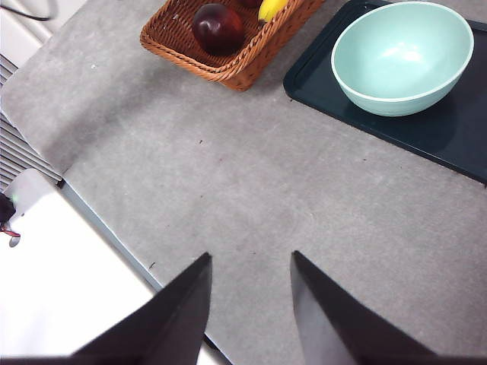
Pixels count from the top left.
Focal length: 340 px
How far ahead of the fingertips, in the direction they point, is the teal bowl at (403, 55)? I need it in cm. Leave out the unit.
29.1
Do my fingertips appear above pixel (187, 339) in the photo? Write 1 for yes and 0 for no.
1
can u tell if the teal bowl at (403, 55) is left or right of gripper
right
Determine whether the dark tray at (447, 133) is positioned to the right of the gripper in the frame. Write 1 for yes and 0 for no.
1
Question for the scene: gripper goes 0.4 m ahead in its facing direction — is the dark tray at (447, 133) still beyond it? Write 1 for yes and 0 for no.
0
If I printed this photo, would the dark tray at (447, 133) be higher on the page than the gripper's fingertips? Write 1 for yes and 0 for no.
1
